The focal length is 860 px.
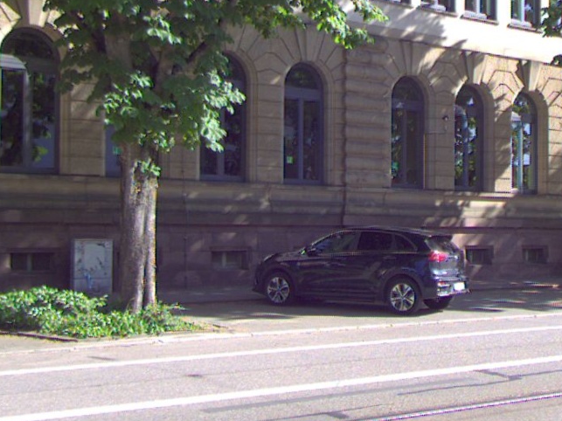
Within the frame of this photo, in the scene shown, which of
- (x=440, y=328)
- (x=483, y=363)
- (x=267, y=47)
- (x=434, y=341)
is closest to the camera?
(x=483, y=363)

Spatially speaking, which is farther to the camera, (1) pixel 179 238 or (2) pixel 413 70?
(2) pixel 413 70

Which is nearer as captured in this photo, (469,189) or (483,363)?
(483,363)

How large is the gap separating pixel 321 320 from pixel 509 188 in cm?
1305

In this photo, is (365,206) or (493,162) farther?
(493,162)

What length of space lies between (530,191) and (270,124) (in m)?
9.04

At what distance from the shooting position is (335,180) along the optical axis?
21777 mm

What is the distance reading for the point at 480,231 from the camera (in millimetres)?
24109

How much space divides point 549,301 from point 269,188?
7.25 metres

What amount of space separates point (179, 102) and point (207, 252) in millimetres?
7414

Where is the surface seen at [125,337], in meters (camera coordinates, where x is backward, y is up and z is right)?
(-11.88, -1.67, -2.11)

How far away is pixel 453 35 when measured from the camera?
78.3 ft

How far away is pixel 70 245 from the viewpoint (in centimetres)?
1780

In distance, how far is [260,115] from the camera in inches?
818

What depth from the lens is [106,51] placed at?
12.7 meters

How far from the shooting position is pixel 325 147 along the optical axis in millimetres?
21823

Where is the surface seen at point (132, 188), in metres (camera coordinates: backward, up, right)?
(-13.10, 0.32, -2.21)

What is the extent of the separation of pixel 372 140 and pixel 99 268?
7985 millimetres

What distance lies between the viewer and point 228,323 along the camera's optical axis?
13064mm

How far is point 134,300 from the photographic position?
13061 millimetres

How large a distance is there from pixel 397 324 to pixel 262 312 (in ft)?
8.43

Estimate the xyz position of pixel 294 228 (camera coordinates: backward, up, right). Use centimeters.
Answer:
(-2106, -42, 37)

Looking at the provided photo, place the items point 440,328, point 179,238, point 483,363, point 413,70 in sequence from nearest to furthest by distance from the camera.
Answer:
point 483,363 < point 440,328 < point 179,238 < point 413,70
